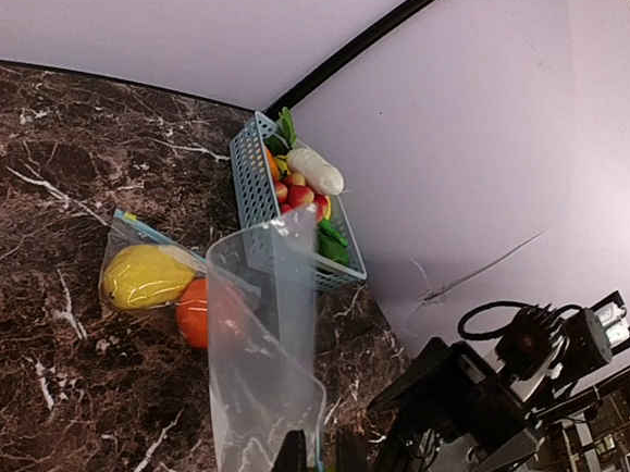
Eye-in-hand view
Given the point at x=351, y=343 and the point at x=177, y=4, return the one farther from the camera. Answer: the point at x=351, y=343
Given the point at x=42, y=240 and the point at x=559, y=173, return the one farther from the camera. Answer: the point at x=559, y=173
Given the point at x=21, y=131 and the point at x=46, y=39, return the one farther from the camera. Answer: the point at x=46, y=39
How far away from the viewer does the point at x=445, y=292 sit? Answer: about 0.83 m
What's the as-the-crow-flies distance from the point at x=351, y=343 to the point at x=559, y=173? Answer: about 0.57 m
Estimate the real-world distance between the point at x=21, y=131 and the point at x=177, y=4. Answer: about 0.30 m
